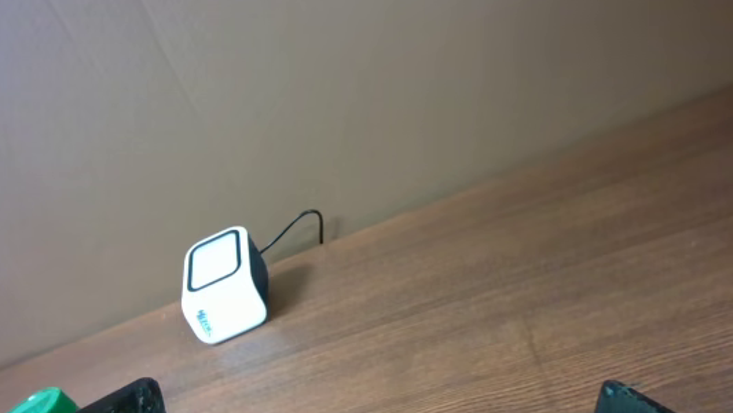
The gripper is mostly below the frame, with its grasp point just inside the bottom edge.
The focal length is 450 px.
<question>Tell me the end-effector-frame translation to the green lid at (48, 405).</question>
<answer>Left by 28.3 centimeters / down by 21.5 centimeters / forward by 20.8 centimeters.</answer>
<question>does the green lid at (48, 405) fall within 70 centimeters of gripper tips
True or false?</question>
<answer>True.</answer>
